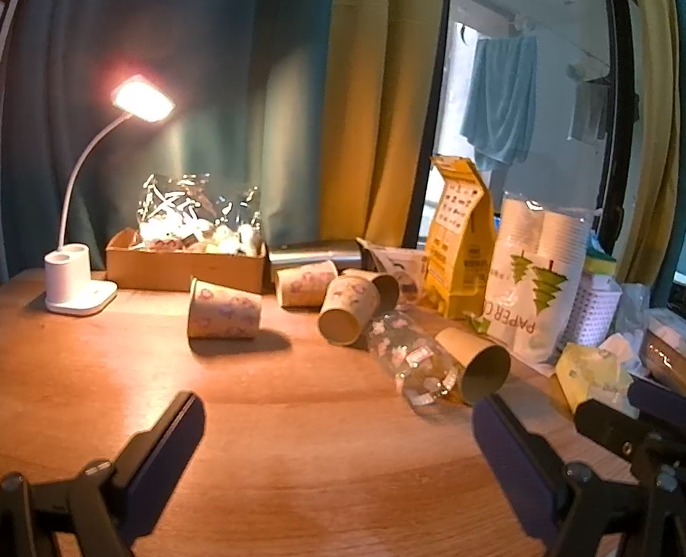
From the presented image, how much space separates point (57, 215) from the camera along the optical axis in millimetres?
444

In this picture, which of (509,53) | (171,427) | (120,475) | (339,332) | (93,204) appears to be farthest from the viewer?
(509,53)

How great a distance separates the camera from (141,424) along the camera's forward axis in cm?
23.8

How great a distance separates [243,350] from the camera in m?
0.385

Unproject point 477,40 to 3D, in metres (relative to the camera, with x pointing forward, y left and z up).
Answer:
(1.537, -0.752, 1.351)

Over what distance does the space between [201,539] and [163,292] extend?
0.409m

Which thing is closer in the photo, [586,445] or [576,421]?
[576,421]

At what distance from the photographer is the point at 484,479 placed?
239mm

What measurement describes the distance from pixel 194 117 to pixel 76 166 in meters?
0.222

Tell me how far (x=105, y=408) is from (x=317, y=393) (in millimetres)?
205

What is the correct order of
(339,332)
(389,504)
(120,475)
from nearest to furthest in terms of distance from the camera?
(120,475), (389,504), (339,332)

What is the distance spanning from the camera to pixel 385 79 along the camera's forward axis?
1.712ft

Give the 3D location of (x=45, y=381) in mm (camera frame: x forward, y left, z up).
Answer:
(243, 295, -95)

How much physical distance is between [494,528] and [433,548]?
5.3 centimetres

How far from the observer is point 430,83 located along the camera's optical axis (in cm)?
55.7

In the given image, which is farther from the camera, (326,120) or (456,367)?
(326,120)

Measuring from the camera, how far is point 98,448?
199 millimetres

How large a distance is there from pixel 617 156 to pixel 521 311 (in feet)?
3.291

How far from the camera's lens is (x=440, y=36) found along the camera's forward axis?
1.727ft

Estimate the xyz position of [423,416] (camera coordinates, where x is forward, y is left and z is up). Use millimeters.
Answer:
(316, -79, -132)

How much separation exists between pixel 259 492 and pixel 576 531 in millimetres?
215

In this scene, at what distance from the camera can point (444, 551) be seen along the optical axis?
172mm

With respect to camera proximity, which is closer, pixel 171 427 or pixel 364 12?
pixel 171 427
